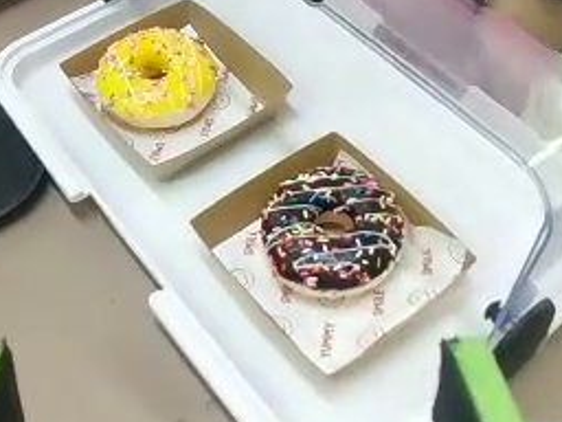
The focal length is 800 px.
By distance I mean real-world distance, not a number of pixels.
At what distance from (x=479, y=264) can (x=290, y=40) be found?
248 mm

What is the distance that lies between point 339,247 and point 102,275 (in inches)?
6.29

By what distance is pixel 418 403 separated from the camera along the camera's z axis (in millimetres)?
442

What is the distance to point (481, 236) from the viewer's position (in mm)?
501

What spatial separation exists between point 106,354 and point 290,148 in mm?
192

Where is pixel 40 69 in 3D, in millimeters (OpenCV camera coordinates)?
(-199, -116, 636)

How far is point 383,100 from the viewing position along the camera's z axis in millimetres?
581

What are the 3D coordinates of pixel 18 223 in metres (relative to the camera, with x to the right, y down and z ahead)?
(-0.186, 0.011, 0.552)

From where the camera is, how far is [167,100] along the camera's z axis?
22.49 inches

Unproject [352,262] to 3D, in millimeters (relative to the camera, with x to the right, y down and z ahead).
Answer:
(43, 31, 474)

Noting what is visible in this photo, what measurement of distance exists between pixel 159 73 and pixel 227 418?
0.934ft

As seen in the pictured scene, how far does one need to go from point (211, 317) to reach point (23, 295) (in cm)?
13.2

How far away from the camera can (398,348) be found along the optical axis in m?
0.465

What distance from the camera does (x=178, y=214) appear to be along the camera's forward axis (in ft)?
1.762

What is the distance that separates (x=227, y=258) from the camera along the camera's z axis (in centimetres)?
51.1

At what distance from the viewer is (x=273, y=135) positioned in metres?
0.572

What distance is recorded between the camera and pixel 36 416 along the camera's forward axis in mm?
464

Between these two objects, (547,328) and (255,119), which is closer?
(547,328)

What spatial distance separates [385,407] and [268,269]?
0.116 metres
